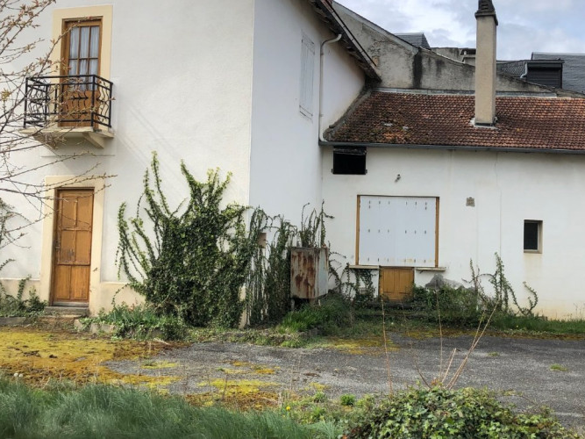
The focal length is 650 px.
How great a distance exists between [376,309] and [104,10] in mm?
7645

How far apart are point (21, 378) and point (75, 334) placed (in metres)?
3.71

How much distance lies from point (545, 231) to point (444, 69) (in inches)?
245

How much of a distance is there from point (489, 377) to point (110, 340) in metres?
5.56

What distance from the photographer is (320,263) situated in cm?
1257

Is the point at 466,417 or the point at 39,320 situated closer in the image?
the point at 466,417

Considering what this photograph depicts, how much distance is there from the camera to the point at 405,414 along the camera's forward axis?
13.5 feet

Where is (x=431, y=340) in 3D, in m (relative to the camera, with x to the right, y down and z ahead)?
(2.34, 2.04, 10.88)

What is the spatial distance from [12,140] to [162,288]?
6643 mm

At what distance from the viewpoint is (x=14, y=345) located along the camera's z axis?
31.1 feet

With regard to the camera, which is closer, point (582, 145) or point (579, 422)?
point (579, 422)

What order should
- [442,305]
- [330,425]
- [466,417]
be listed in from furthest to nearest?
[442,305] → [330,425] → [466,417]

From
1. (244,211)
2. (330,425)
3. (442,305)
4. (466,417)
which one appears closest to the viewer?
(466,417)

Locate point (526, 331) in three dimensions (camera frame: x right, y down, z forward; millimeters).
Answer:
(4438, 2122, 12099)

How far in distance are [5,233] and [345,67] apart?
37.6ft

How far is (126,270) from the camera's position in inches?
438

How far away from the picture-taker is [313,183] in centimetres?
1374

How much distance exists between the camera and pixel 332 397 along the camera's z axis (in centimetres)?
645

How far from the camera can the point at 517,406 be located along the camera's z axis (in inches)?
242

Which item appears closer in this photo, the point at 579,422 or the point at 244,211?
the point at 579,422

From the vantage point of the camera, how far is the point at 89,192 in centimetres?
1172

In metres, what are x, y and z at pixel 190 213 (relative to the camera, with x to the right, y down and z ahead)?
(-1.67, -0.09, 10.90)

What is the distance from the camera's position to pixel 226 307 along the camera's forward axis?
10.6 meters
